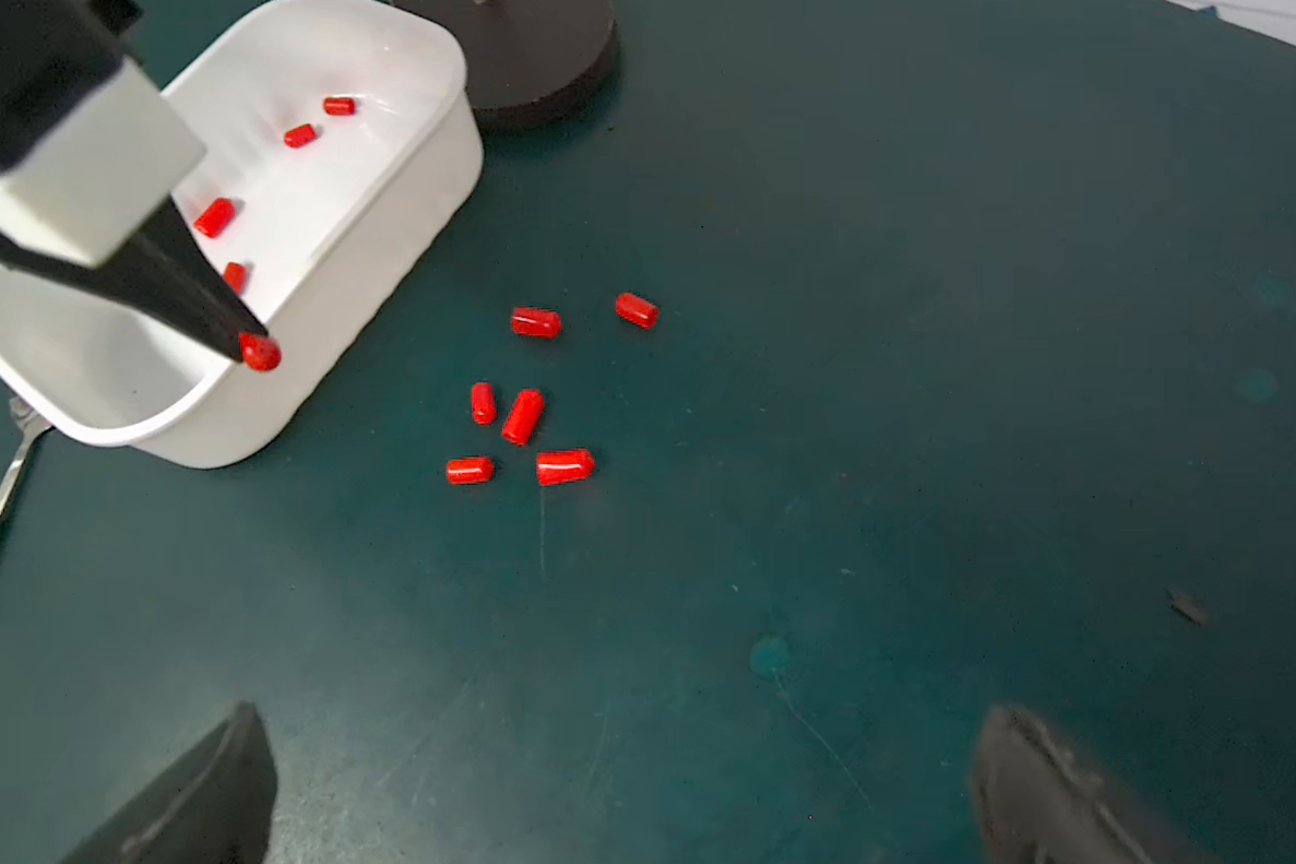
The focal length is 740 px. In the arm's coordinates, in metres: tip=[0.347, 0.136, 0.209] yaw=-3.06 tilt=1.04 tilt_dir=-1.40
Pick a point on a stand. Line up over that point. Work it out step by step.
Stand: pixel (511, 21)
Spot straight below the gripper: (687, 822)
Offset right in the picture ≈ -0.092 m
Offset up in the picture ≈ 0.401 m
Picture right, in the arm's axes = (cos(yaw), sin(yaw)) = (cos(-3.06), sin(-3.06)) = (-0.997, -0.082)
Picture up, in the arm's axes = (-sin(yaw), cos(yaw)) = (0.082, -0.997)
Move = offset right × picture right + offset up × picture up = -0.092 × (-0.997, -0.082) + 0.401 × (0.082, -0.997) = (0.125, -0.392) m
Target = tip + move = (0.347, 0.136) + (0.125, -0.392) = (0.472, -0.256) m
Distance to move = √(0.125² + (-0.392)²) = 0.411 m
Lined up to begin with (within 0.02 m)? 0.411 ≥ 0.02, so no
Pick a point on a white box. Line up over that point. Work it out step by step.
White box: pixel (406, 213)
Spot straight below the gripper: (687, 822)
Offset right in the picture ≈ -0.129 m
Offset up in the picture ≈ 0.243 m
Picture right, in the arm's axes = (cos(yaw), sin(yaw)) = (cos(-3.06), sin(-3.06)) = (-0.997, -0.082)
Picture up, in the arm's axes = (-sin(yaw), cos(yaw)) = (0.082, -0.997)
Move = offset right × picture right + offset up × picture up = -0.129 × (-0.997, -0.082) + 0.243 × (0.082, -0.997) = (0.149, -0.232) m
Target = tip + move = (0.347, 0.136) + (0.149, -0.232) = (0.496, -0.096) m
Distance to move = √(0.149² + (-0.232)²) = 0.276 m
Lined up to begin with (within 0.02 m)? 0.276 ≥ 0.02, so no
